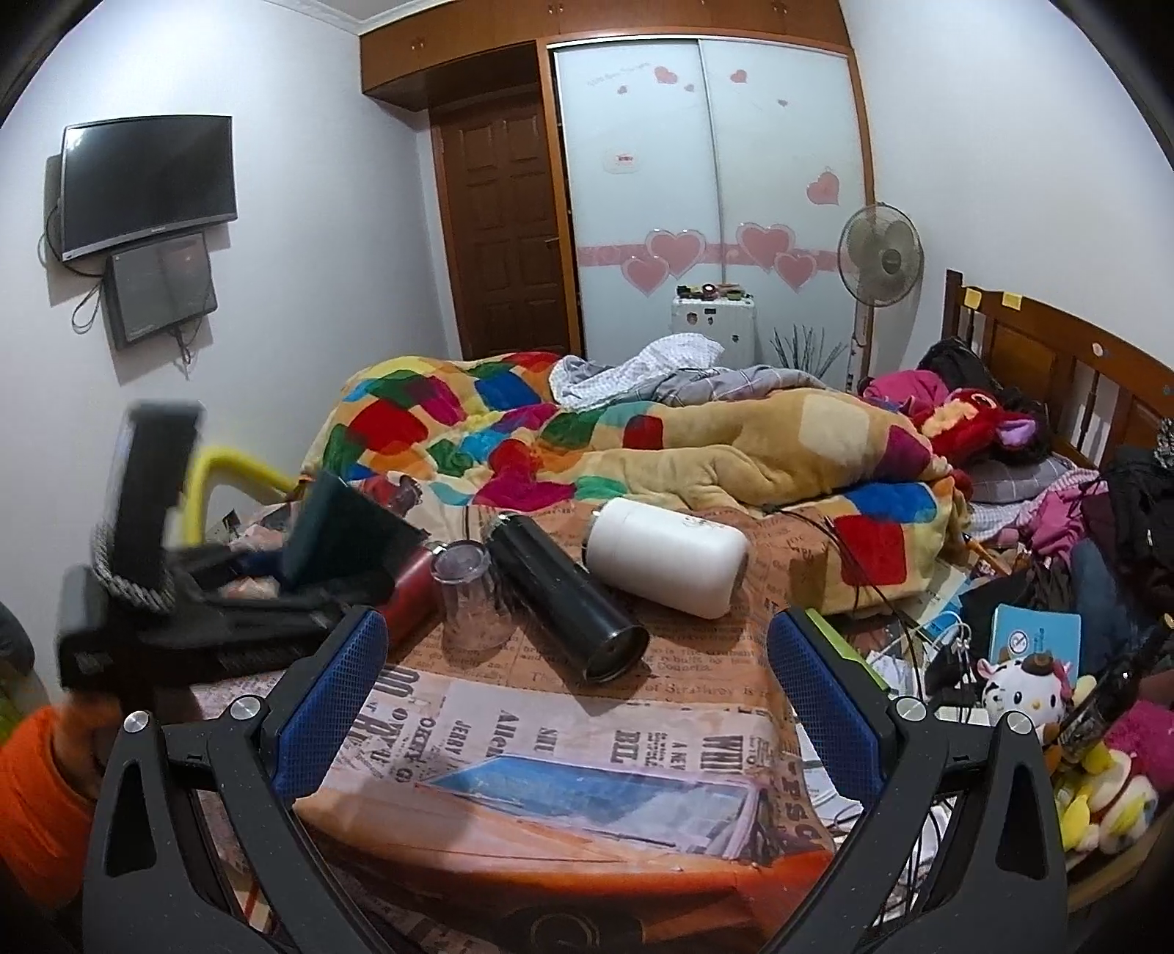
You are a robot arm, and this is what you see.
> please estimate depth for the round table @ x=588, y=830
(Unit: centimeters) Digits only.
24.5
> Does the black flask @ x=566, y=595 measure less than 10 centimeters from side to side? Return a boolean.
True
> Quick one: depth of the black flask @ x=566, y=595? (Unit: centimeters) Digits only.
36.2
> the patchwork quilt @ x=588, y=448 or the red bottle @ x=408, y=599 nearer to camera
red bottle
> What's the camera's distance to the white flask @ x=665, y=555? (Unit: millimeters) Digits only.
373
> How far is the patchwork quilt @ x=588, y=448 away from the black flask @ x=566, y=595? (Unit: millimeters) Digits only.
557
